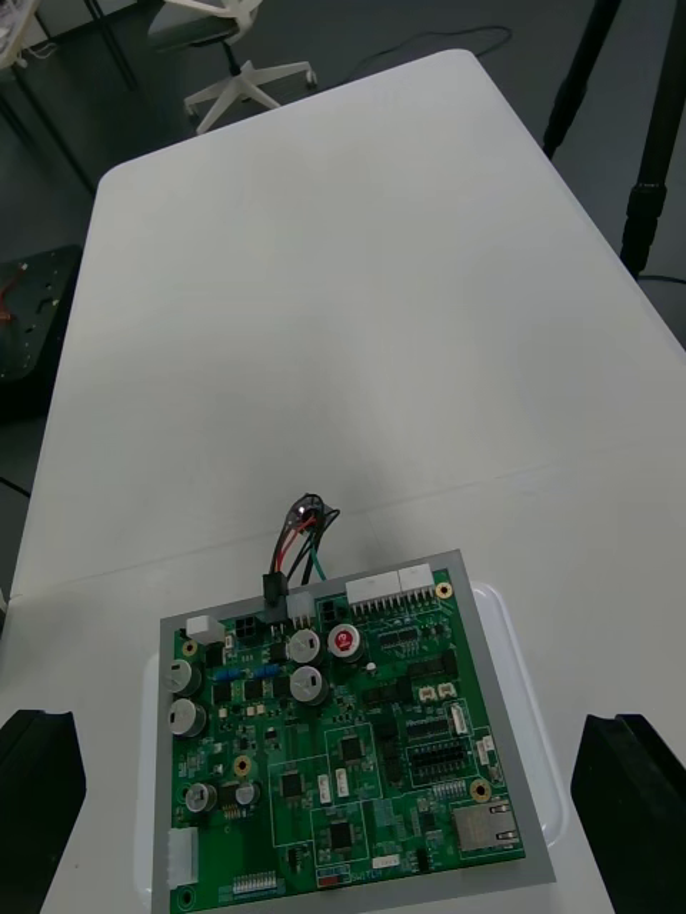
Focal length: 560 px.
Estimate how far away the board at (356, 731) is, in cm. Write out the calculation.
Actual size ~ 17.2 cm
Edge pixels: (173, 762), (484, 710)
Size in pixels = sqrt((484 - 173)**2 + (762 - 710)**2) = 315 px
Depth = focal length * actual size / size in pixels = 560 * 17.2 / 315 = 30.6 cm
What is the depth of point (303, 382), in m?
0.646
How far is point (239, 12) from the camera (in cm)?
220.4
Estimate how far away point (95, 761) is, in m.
0.470
